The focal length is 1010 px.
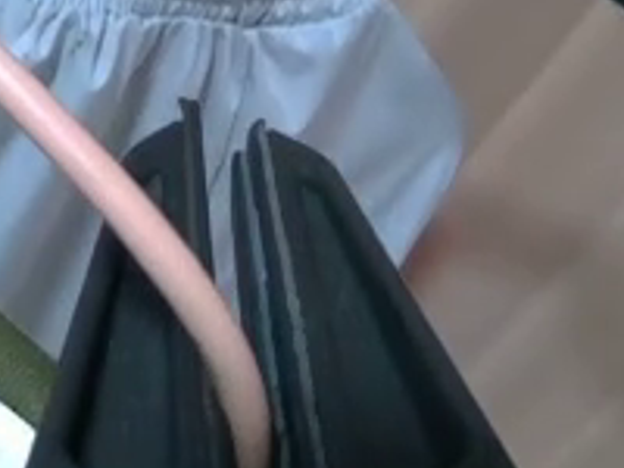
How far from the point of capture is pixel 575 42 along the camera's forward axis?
2.111ft

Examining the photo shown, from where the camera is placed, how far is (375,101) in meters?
0.613

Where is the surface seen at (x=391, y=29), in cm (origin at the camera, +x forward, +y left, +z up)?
(57.9, -4.3, 11.5)

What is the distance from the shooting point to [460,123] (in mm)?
666

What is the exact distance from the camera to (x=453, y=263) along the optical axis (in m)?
0.743

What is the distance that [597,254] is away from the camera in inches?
27.89

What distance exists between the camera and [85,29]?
1.473ft

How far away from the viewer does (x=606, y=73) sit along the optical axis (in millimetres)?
648

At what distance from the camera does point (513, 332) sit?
0.757m

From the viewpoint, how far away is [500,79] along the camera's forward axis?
2.191ft
